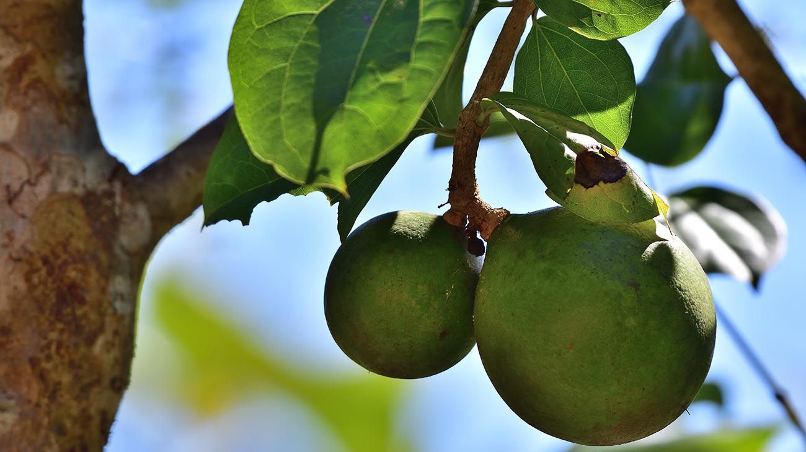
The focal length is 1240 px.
What gripper opening do I need for the green fruit @ 593,324? around 78mm
What depth would a depth sensor at the camera report for the green fruit @ 593,324? around 381mm
